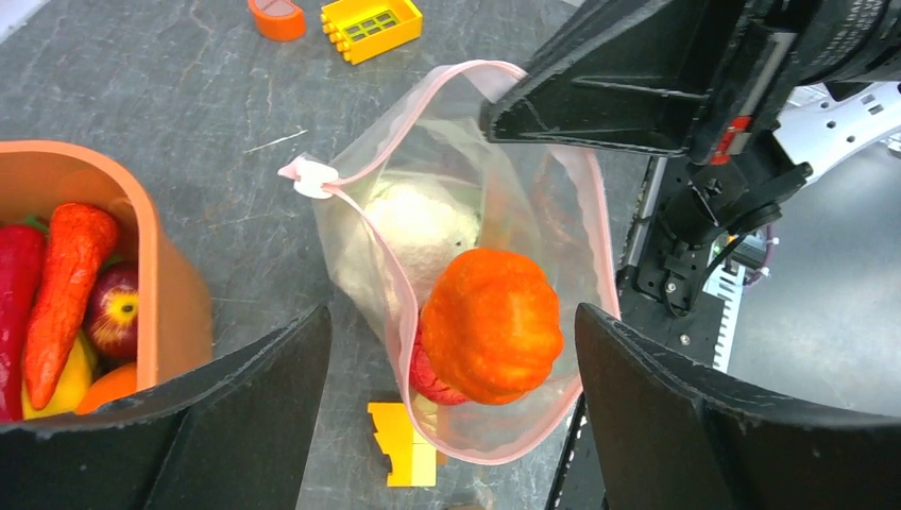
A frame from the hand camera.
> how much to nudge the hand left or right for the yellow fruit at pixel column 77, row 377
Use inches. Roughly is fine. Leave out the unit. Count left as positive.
+10
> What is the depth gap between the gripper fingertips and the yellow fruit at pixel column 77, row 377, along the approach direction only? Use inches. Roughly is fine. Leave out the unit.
2
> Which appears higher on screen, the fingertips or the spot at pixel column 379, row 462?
the fingertips
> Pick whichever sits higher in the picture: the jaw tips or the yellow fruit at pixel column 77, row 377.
the jaw tips
